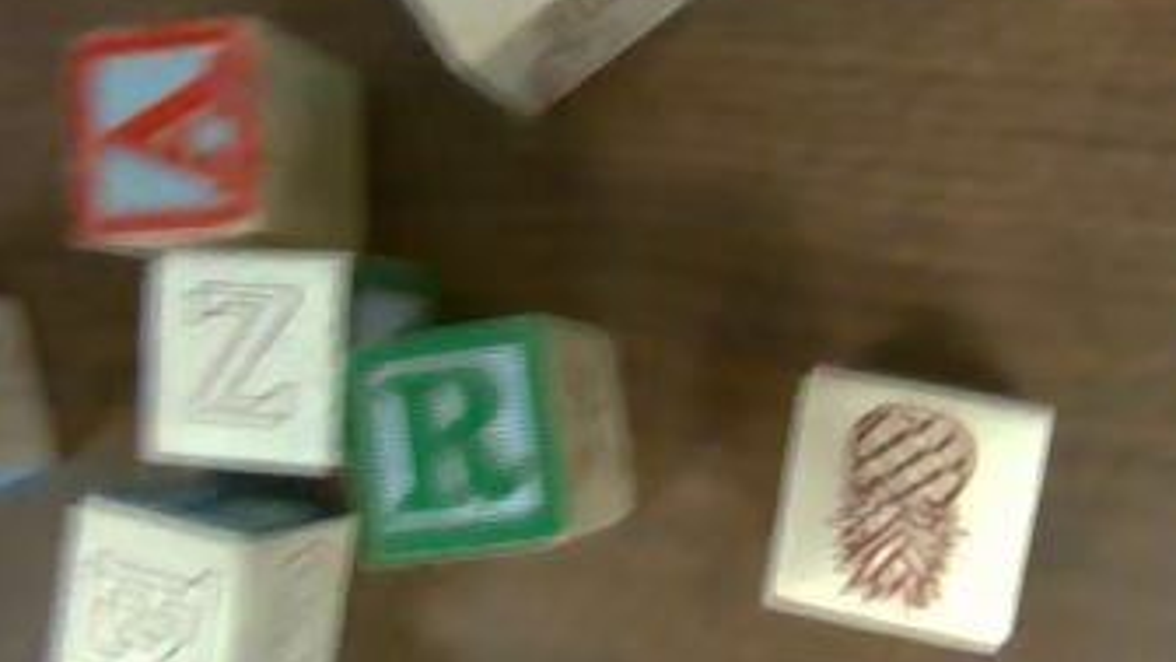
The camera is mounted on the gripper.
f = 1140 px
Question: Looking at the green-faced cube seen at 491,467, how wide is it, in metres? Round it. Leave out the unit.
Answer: 0.04

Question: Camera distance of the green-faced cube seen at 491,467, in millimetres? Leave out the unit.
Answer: 153

